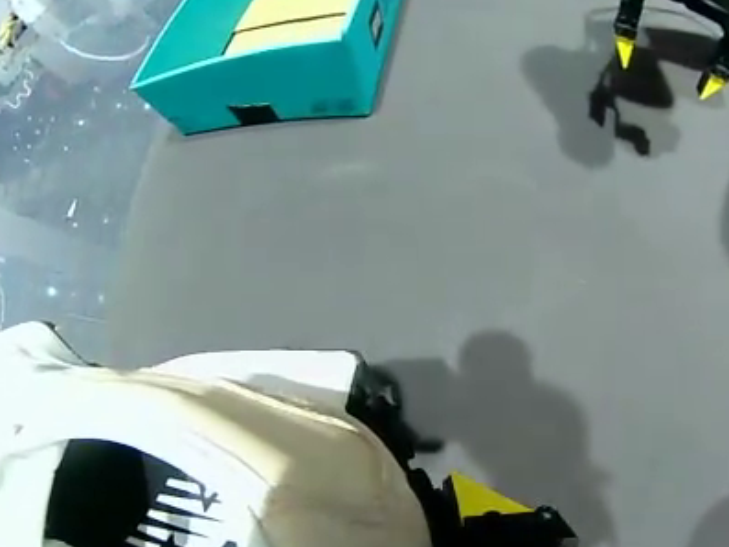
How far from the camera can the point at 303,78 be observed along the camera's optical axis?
0.401 meters

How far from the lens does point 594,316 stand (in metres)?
0.354

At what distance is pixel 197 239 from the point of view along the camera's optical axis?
0.481m

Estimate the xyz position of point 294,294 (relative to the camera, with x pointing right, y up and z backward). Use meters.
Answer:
(-0.078, -0.022, -0.430)

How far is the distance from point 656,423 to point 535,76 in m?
0.459

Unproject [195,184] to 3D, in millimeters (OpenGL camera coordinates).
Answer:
(-240, 131, -505)

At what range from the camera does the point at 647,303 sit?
34.2cm

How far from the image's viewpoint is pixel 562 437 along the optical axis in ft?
1.085

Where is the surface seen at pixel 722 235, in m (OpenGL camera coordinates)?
(0.440, 0.071, -0.334)

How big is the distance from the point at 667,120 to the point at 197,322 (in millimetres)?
674

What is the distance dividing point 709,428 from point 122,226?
0.850 metres

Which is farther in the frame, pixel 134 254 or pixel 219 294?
pixel 134 254

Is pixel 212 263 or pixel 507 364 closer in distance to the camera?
pixel 507 364

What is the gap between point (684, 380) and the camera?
310 mm

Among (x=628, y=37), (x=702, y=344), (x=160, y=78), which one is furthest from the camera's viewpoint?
(x=160, y=78)

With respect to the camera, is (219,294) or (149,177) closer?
(219,294)

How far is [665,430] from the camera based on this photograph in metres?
0.302

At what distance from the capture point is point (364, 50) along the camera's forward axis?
15.75 inches

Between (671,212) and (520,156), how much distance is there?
0.200 m

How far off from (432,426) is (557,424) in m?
0.130

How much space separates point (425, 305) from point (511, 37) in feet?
1.355

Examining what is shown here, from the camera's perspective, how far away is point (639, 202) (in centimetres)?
37.0

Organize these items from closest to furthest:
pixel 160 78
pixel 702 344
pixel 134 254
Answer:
pixel 702 344, pixel 160 78, pixel 134 254
